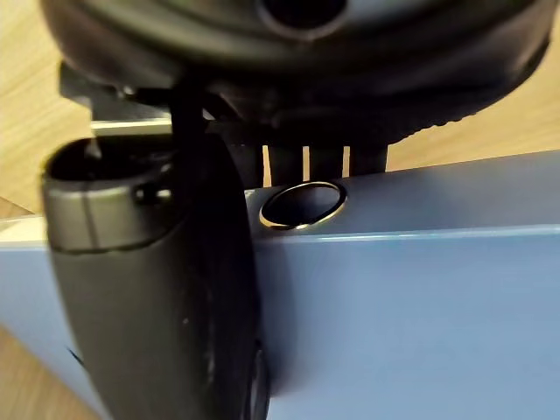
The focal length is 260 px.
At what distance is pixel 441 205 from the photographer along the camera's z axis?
2.64 inches

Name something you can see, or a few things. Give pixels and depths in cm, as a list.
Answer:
- blue folder (419,324): 7.2 cm

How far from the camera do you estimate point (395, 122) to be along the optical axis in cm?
6.1

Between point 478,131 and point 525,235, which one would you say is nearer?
point 525,235

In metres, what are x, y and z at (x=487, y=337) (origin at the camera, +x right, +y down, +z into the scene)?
(0.053, 0.033, 0.071)

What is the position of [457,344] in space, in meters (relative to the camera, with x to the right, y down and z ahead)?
(0.047, 0.036, 0.074)

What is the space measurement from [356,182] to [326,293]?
36mm

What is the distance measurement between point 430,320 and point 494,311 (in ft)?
0.050

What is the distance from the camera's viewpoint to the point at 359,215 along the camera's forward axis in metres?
0.069

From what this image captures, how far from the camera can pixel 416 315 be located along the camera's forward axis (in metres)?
0.071

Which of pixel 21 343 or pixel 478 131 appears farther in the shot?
pixel 478 131

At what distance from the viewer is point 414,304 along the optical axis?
6.9 centimetres

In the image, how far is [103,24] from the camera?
0.130 feet

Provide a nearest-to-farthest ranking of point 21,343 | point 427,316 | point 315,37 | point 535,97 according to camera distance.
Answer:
point 315,37, point 427,316, point 21,343, point 535,97

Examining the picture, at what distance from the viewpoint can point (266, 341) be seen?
0.086 metres

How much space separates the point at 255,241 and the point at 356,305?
0.033 meters

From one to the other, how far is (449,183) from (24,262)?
152 millimetres

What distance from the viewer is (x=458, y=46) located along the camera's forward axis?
4.3 centimetres
